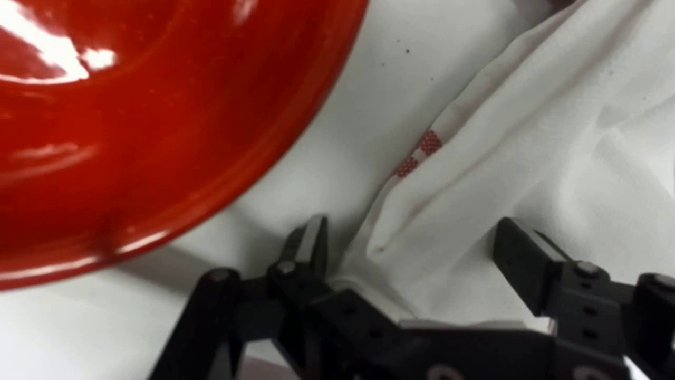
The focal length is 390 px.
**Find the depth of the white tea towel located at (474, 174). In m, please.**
0.143 metres.

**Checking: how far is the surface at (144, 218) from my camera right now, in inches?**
3.9 inches.

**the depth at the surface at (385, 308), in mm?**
158 millimetres.

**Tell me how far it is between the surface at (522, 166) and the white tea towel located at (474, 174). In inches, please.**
0.7 inches.

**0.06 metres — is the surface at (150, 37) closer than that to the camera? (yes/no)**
No.

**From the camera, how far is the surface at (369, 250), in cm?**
15.3 centimetres.

